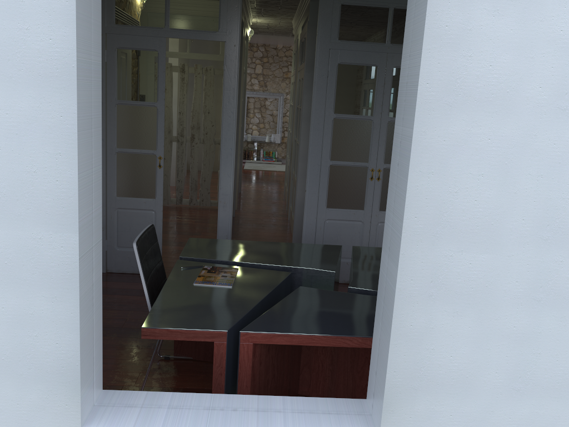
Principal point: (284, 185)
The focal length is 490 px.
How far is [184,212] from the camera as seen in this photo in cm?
714

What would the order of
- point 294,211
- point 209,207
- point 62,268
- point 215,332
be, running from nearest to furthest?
point 62,268 → point 215,332 → point 294,211 → point 209,207

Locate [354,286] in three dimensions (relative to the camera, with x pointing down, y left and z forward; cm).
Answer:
(60, -42, 293)

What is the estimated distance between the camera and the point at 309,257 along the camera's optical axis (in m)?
3.42

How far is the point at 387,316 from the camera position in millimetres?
1577

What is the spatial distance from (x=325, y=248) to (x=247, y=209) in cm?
399

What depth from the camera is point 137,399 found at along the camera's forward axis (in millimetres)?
1704

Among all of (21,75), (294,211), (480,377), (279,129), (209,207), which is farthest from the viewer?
(279,129)

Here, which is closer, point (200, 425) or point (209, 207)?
point (200, 425)

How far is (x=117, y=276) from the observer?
180 inches

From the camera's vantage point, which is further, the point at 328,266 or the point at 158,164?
the point at 158,164

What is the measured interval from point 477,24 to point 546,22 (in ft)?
0.74

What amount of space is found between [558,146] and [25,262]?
1826mm

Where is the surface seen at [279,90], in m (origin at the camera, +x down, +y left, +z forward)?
(-2.45, 0.14, 12.67)

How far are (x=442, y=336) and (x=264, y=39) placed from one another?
10.5m

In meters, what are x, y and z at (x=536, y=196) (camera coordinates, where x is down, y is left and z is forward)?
(0.04, -0.86, 1.67)

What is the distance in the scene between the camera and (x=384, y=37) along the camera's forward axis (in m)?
4.37

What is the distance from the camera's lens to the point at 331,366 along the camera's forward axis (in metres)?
2.86

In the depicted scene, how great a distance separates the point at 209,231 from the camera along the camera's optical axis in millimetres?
6234

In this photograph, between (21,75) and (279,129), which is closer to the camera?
(21,75)

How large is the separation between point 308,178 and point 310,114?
4.30 ft

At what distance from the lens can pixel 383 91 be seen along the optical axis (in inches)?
175

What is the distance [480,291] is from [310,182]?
9.48 ft
